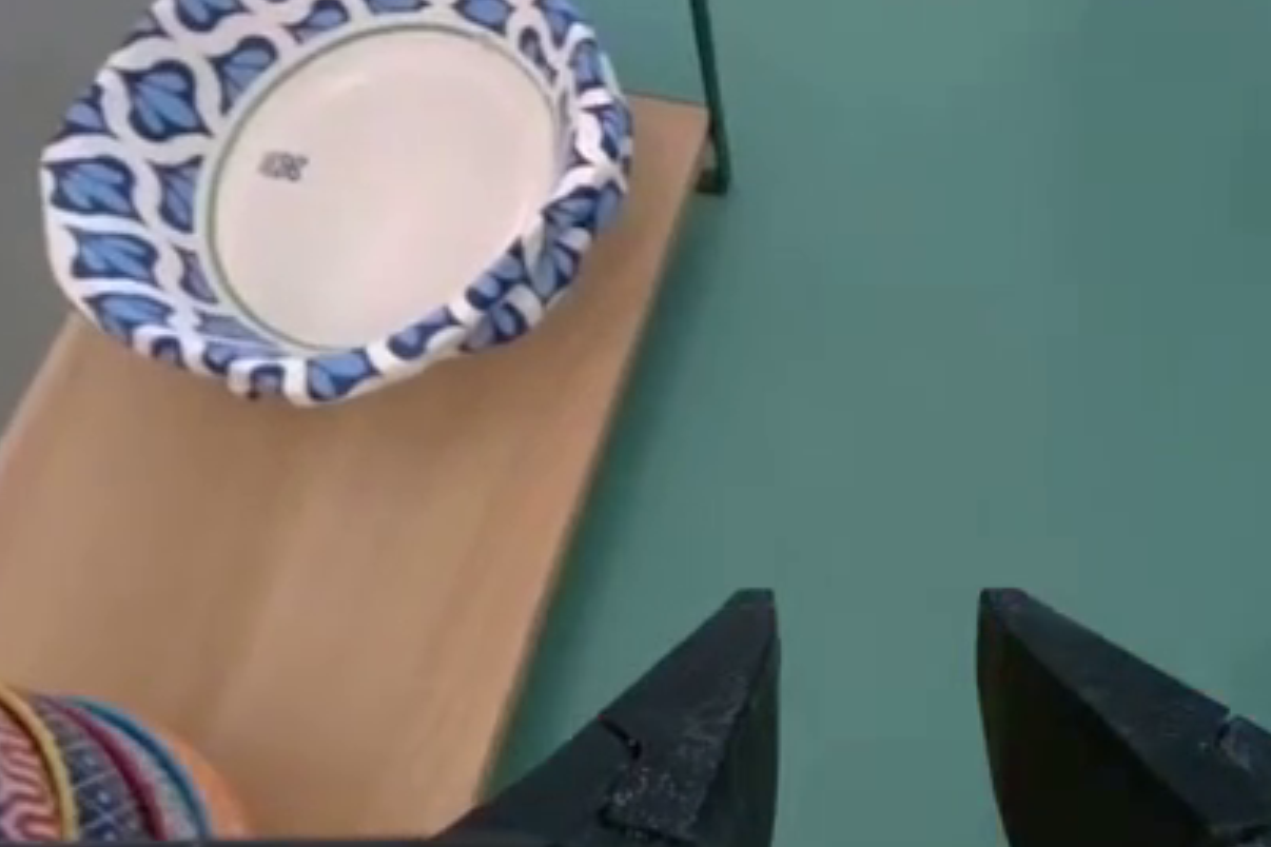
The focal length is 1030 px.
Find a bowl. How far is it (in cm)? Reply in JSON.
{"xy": [343, 146], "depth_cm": 36.9}
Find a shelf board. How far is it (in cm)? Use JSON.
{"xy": [257, 570], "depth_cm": 34.3}
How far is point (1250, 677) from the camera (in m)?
0.356
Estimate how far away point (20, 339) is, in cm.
136.1
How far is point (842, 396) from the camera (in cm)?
40.1
